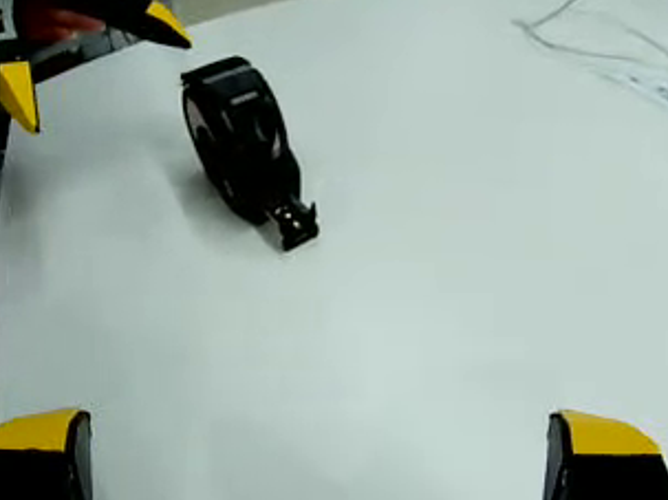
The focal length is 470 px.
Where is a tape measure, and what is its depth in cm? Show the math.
Position in the image: (236, 131)
Endpoints: (213, 65), (283, 248)
Apparent size = sqrt((283 - 213)**2 + (248 - 65)**2) = 196 px
Real size ~ 11.6 cm
Distance = focal length * real size / apparent size = 470 * 11.6 / 196 = 27.8 cm
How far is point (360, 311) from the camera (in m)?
0.226
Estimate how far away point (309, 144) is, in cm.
34.0
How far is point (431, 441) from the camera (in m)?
0.170
